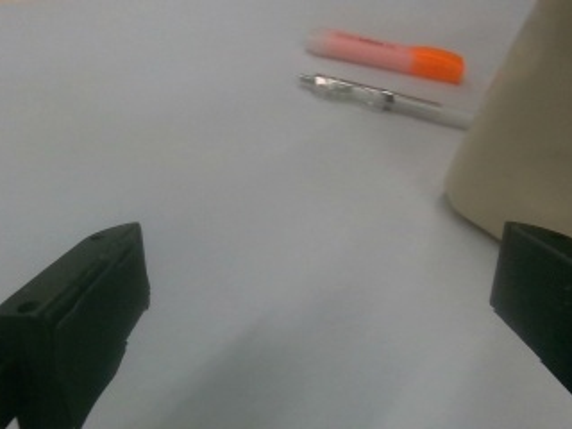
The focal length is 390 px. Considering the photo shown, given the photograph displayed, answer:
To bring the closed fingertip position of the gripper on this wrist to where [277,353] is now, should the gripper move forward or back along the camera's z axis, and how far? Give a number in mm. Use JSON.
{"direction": "forward", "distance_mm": 29}

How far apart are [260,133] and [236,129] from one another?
0.014 m

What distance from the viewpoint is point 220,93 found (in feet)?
0.824

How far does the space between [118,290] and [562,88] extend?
152 mm

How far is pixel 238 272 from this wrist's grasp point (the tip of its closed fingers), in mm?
60

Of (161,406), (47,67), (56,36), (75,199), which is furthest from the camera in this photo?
(56,36)

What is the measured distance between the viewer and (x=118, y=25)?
0.982ft

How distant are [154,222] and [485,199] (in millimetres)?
150

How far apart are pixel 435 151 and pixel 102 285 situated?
0.210 meters

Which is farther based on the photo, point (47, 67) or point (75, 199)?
point (47, 67)

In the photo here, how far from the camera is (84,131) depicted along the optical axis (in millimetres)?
212

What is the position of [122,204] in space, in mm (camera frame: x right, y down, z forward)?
(-77, -5, 180)

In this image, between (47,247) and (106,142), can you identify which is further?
(106,142)

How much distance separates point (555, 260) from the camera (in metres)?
0.071

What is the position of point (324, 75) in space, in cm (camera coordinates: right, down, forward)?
(2.6, -9.3, 26.0)

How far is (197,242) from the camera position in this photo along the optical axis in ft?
0.559

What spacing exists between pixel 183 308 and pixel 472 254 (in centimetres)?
13.3

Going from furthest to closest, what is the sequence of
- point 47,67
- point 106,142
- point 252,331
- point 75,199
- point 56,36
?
point 56,36 → point 47,67 → point 106,142 → point 75,199 → point 252,331

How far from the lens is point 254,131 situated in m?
0.228

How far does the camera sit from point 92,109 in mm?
225

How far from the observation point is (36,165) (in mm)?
191

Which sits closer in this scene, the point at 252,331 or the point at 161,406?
the point at 161,406

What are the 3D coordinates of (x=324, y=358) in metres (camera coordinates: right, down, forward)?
(0.014, 0.053, 0.142)

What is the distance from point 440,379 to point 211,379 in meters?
0.082

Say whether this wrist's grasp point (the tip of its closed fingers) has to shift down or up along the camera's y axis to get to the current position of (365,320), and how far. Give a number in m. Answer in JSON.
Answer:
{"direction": "down", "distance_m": 0.036}

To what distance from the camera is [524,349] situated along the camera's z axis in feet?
0.502

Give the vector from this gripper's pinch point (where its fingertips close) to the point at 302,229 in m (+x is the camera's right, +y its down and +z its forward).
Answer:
(-0.001, 0.001, 0.069)
